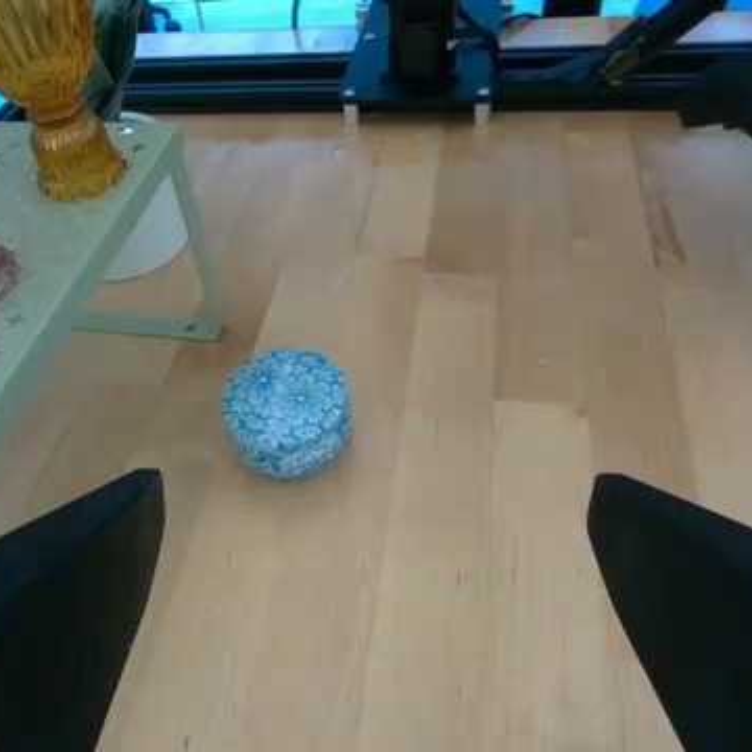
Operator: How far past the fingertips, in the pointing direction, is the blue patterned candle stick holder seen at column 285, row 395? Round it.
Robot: 8 in ahead.
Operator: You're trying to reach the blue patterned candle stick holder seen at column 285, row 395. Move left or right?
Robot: My answer: left.
